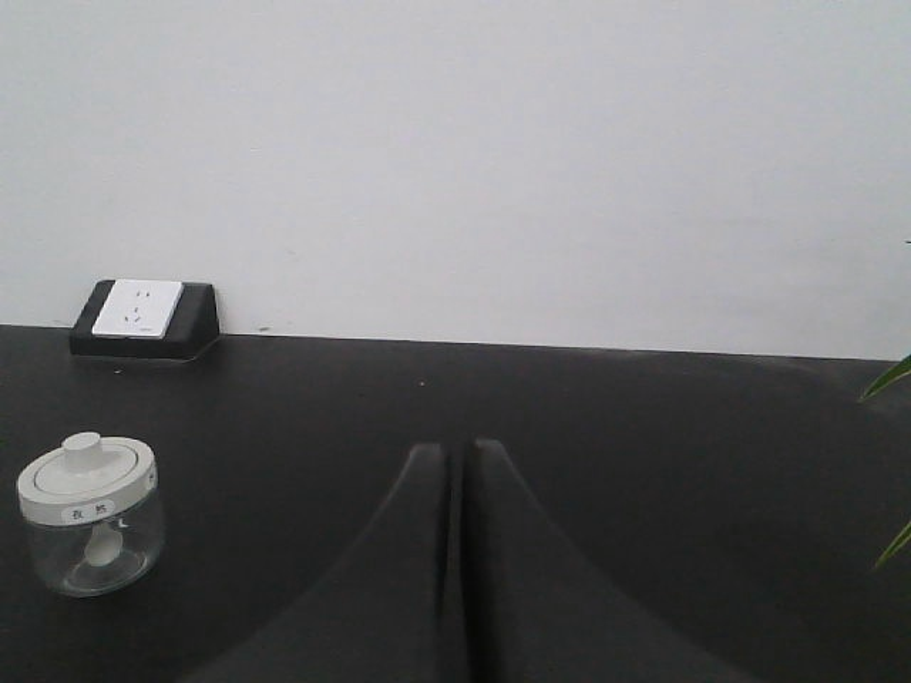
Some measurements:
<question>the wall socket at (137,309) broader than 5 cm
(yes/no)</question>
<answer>yes</answer>
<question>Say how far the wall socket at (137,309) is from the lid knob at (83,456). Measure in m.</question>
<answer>0.446</answer>
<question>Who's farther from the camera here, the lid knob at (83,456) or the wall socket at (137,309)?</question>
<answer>wall socket</answer>
